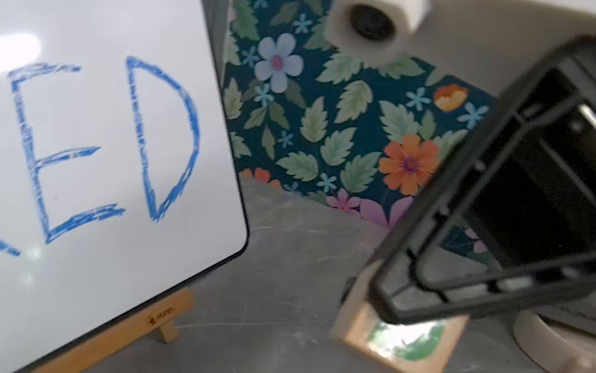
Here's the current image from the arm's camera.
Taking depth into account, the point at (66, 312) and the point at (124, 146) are 16 cm apart.
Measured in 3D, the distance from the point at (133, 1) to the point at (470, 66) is 36 cm.
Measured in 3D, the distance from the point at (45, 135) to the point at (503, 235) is 34 cm.
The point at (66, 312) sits 39 cm from the camera.
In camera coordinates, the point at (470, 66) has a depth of 20 cm.
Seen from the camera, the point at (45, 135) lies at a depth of 38 cm.
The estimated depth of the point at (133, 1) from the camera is 46 cm.
